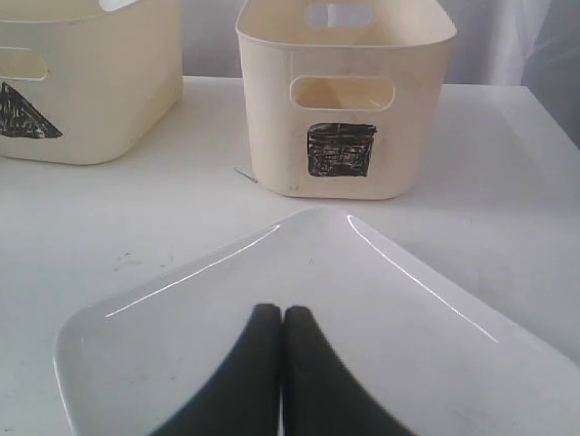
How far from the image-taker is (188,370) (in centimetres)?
31.5

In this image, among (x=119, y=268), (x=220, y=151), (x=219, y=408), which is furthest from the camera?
(x=220, y=151)

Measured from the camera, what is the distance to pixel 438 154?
0.535 meters

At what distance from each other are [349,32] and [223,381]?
570mm

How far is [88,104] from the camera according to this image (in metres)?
0.463

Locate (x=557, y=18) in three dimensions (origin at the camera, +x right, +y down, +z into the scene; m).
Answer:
(0.362, -0.269, 0.688)

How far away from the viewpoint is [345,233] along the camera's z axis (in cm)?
41.7

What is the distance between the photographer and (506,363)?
31.8cm

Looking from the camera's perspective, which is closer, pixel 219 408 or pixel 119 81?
pixel 219 408

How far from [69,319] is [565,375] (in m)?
0.309

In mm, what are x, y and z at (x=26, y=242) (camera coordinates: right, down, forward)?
(-219, 20, 420)

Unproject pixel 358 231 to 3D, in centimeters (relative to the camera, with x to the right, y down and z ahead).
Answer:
(5.6, 1.1, 41.4)

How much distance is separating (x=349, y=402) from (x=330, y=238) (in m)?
0.339

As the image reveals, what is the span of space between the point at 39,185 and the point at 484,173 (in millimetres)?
436

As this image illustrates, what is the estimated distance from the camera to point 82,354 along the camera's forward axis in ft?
1.064

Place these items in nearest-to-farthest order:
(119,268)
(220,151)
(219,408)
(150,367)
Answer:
(219,408) → (150,367) → (119,268) → (220,151)

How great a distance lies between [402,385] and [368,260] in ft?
0.364

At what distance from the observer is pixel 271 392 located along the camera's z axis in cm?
8.1

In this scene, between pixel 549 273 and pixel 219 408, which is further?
pixel 549 273

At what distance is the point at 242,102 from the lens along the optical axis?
25.75 inches

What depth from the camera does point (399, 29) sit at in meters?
0.525

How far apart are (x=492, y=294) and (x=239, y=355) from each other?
317 mm

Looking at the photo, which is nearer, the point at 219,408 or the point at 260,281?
the point at 219,408
